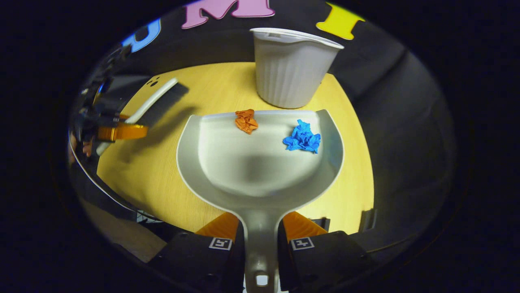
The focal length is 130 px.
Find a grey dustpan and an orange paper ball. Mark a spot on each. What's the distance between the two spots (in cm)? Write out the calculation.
Grey dustpan: pixel (260, 171), depth ≈ 16.5 cm
Orange paper ball: pixel (245, 120), depth ≈ 18.0 cm
Difference across the image ≈ 8.1 cm
Depth difference = 18.0 - 16.5 = 1.5 cm
Total distance = sqrt(difference across the image^2 + depth difference^2) = sqrt(8.1^2 + 1.5^2) = 8.2 cm
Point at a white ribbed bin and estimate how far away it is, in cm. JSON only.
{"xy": [290, 67], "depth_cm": 19.9}
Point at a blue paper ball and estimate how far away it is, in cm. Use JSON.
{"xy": [302, 137], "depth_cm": 17.0}
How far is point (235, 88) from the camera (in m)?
0.371
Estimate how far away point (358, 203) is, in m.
0.209
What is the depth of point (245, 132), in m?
0.185
